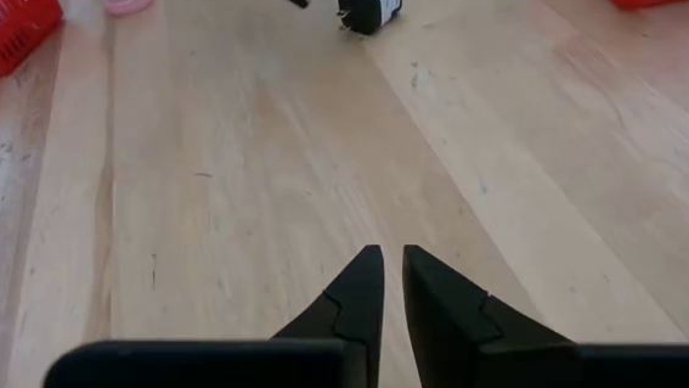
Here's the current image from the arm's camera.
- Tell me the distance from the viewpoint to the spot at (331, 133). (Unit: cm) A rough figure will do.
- 25 cm
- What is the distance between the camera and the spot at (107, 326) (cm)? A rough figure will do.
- 19 cm
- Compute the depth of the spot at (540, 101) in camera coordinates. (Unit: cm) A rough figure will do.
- 24 cm
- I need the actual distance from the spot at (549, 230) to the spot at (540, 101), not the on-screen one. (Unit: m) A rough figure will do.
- 0.09 m
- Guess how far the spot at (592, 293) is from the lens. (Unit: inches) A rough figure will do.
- 7 in
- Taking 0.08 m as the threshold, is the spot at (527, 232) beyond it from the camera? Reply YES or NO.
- YES
